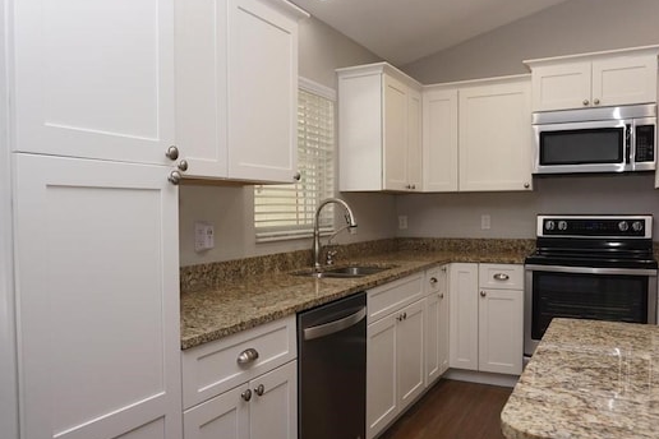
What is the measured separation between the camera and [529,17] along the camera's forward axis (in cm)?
417

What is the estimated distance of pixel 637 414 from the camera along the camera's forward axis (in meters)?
0.84

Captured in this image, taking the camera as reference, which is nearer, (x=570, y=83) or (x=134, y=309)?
(x=134, y=309)

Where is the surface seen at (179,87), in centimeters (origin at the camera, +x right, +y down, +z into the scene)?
(-49, -43, 175)

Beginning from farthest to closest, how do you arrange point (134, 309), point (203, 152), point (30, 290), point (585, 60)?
1. point (585, 60)
2. point (203, 152)
3. point (134, 309)
4. point (30, 290)

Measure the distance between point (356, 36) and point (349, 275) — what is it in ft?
5.67

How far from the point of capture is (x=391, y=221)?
14.9ft

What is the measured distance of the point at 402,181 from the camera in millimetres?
3834

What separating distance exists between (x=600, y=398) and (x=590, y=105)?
3116 mm

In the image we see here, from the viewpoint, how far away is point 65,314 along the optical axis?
1.17 metres

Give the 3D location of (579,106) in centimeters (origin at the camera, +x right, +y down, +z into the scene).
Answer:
(167, -75, 359)

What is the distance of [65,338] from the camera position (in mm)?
1173

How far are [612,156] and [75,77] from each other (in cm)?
333

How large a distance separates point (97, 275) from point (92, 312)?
87 millimetres

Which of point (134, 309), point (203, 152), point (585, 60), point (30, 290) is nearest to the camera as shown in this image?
point (30, 290)

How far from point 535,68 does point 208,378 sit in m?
3.17

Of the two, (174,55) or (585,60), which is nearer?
(174,55)

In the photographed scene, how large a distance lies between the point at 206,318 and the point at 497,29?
358 cm

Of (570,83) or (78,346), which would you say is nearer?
(78,346)

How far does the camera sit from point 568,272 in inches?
136

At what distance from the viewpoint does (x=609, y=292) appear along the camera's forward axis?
132 inches

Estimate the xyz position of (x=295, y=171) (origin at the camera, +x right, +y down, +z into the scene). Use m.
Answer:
(-0.15, -0.22, 2.44)

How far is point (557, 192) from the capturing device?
13.4 ft
